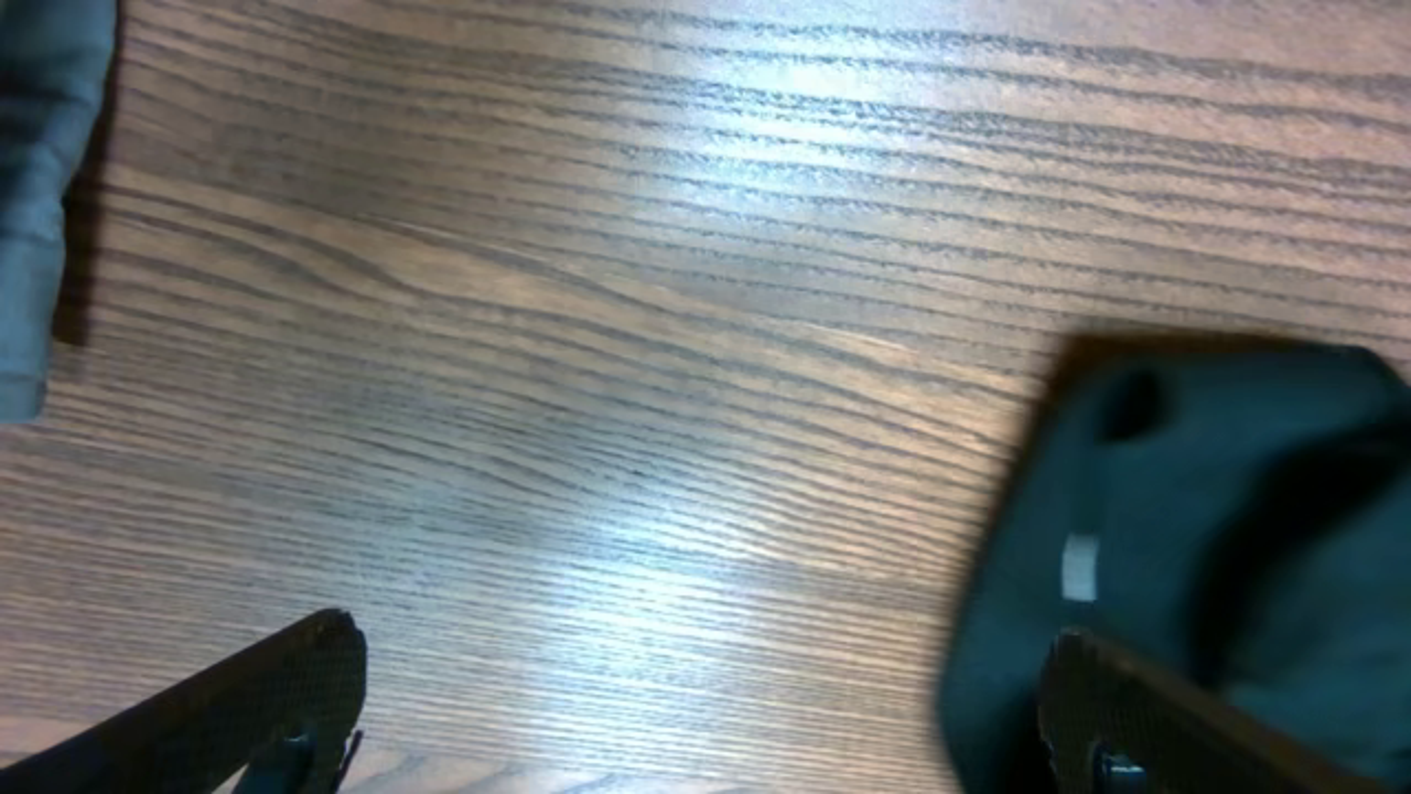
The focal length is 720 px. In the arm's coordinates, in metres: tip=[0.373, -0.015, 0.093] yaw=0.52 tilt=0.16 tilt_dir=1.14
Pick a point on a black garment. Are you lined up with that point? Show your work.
Black garment: pixel (1213, 484)
Spot straight below the gripper: (654, 392)
Offset right in the image ≈ 0.176 m
Offset up in the image ≈ -0.039 m
Image right, in the arm's axes = (cos(yaw), sin(yaw)) = (cos(0.52), sin(0.52)) = (0.868, 0.497)
Image up, in the arm's axes = (-sin(yaw), cos(yaw)) = (-0.497, 0.868)
Move = offset right · image right + offset up · image up = 0.176 · (0.868, 0.497) + (-0.039) · (-0.497, 0.868) = (0.172, 0.054) m
Goal = tip + move = (0.373, -0.015) + (0.172, 0.054) = (0.545, 0.039) m
Distance to move = √(0.172² + 0.054²) = 0.180 m
Lined up (within 0.02 m)? 0.180 ≥ 0.02, so no
